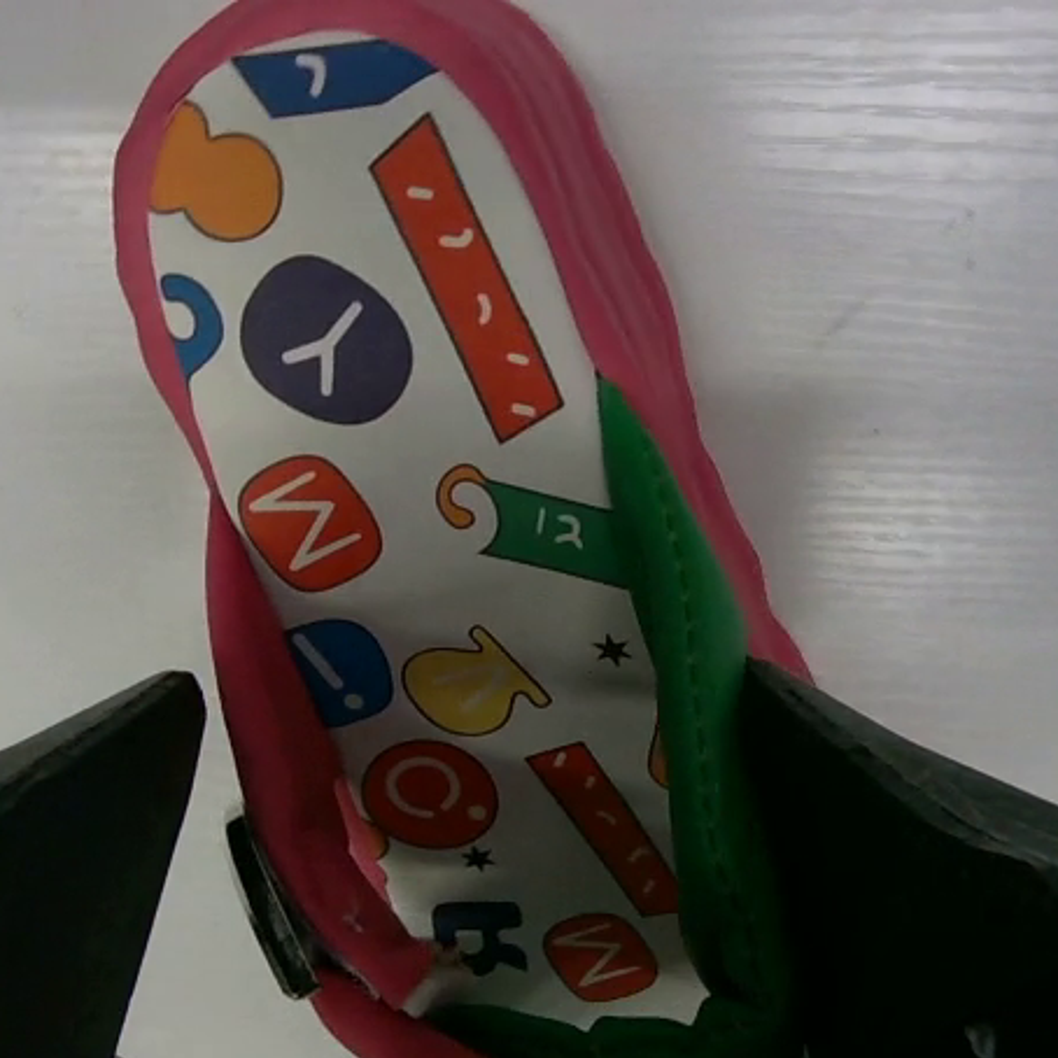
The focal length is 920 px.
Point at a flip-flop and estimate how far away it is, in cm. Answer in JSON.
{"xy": [483, 572], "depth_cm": 13.0}
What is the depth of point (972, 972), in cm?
7.4
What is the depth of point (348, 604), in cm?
13.4
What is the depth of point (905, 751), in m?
0.10
